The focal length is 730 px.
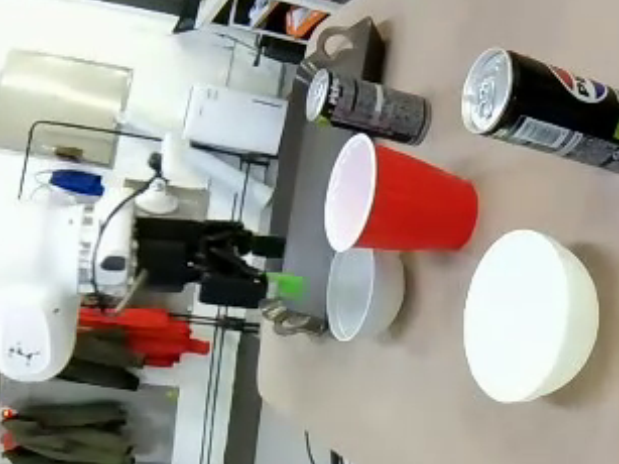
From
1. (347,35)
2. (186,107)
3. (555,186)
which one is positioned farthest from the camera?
(186,107)

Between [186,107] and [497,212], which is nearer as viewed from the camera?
[497,212]

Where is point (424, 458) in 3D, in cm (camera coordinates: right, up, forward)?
(9.9, -20.0, 62.0)

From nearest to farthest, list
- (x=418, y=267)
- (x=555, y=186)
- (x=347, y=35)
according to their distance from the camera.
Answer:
(x=555, y=186), (x=418, y=267), (x=347, y=35)

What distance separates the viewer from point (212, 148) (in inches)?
161.22

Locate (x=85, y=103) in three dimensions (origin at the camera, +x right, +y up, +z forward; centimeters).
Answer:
(-124.2, 71.7, 389.9)

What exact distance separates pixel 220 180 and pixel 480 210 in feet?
11.718

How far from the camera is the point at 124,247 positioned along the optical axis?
2.114 ft

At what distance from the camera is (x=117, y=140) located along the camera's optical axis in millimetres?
3956

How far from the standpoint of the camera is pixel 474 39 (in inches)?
26.02

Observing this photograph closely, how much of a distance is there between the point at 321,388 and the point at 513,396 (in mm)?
465

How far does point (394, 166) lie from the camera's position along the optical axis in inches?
22.30

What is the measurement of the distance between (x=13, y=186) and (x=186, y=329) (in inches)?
48.76

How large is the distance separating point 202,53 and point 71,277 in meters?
3.618

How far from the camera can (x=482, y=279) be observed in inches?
19.48

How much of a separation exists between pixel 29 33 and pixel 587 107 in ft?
12.872

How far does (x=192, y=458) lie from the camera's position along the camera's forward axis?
4103mm

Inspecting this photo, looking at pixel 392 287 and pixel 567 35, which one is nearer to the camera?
pixel 567 35

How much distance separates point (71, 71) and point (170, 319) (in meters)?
1.468

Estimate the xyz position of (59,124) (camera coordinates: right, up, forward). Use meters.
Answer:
(-1.376, 0.607, 3.854)

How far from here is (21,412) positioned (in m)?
3.740

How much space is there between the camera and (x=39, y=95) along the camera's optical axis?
12.514 ft

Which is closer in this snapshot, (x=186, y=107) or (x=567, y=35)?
(x=567, y=35)
